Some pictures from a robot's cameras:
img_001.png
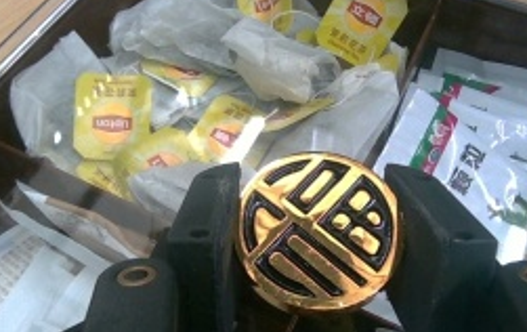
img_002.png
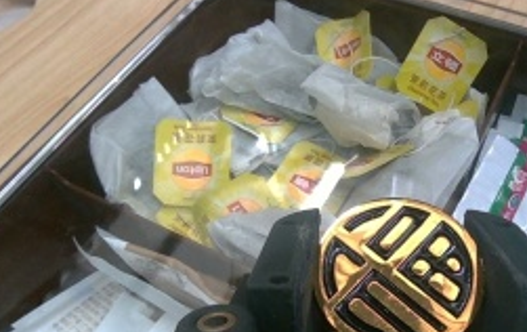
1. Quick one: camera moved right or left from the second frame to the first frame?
right
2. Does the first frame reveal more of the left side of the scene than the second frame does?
no
